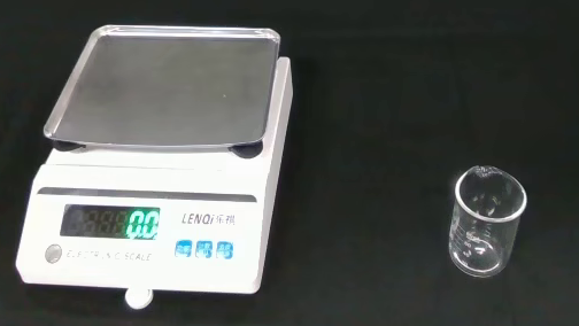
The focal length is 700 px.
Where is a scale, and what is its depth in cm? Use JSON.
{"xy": [164, 155], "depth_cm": 57.8}
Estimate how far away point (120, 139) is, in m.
0.577
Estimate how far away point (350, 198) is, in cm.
62.6
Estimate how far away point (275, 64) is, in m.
0.647
